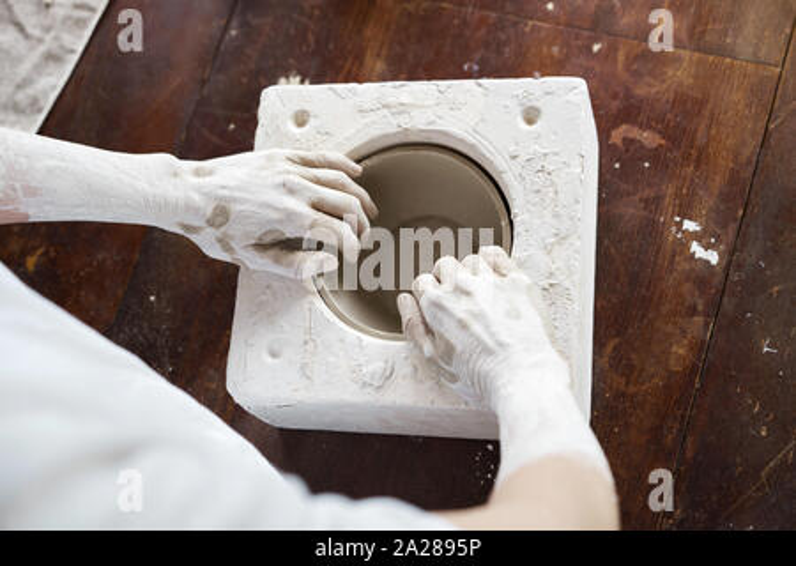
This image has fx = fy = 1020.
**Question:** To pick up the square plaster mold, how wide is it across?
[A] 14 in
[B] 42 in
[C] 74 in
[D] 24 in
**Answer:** A

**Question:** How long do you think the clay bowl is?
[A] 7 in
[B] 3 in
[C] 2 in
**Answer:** A

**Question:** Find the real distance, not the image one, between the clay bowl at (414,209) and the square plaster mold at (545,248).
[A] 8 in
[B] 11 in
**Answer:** A

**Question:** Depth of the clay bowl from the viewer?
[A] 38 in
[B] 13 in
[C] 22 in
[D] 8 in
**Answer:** A

